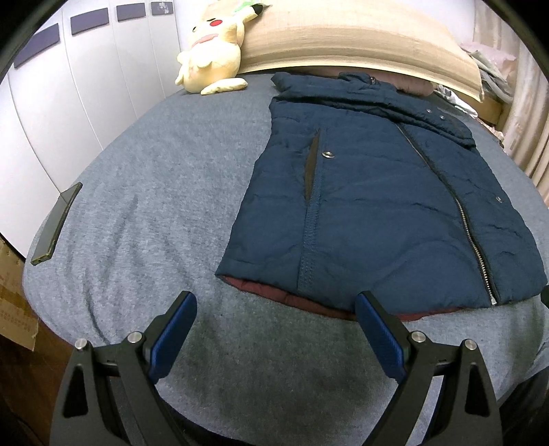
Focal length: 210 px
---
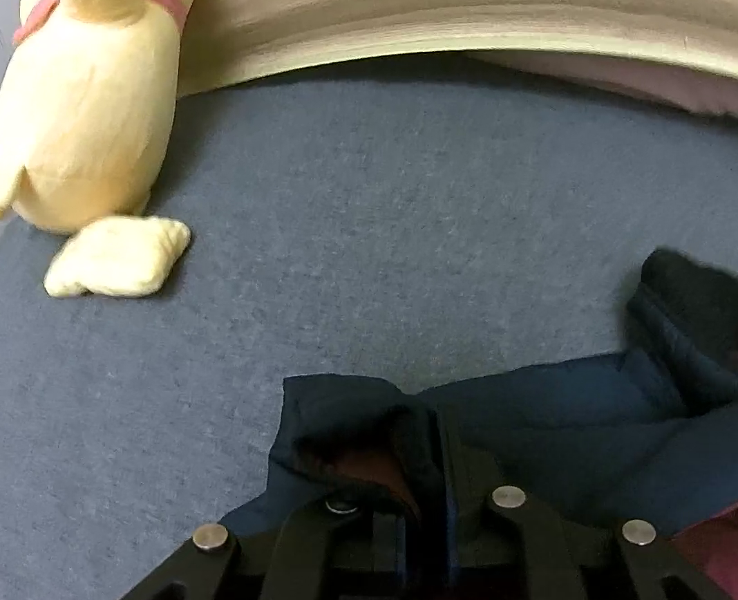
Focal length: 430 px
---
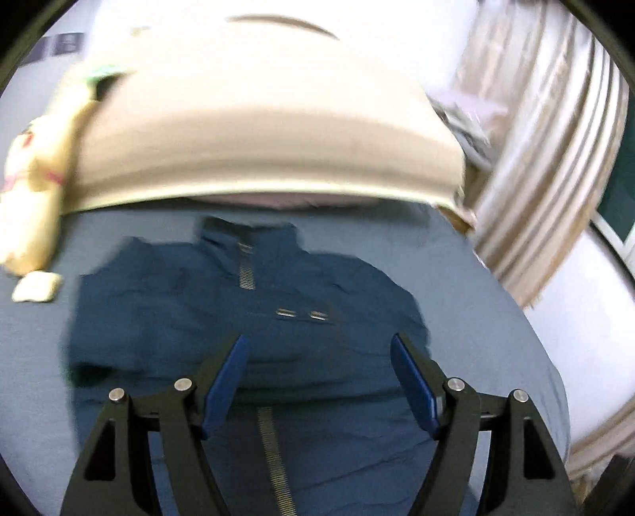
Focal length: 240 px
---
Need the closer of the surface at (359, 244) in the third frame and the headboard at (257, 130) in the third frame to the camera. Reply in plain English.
The headboard at (257, 130) in the third frame is closer to the camera.

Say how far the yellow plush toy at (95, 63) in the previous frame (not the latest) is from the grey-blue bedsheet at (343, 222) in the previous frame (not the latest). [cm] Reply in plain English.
I get 18.6 cm.

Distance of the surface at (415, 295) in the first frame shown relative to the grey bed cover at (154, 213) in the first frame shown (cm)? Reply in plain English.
I get 23.7 cm.

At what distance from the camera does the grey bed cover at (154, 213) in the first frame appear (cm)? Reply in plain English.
Somewhere near 18.8 cm.

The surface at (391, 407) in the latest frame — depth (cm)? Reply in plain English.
The depth is 26.8 cm.

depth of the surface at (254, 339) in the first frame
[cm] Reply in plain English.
I'd estimate 12.3 cm.

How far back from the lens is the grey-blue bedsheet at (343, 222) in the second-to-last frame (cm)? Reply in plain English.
Roughly 24.3 cm.

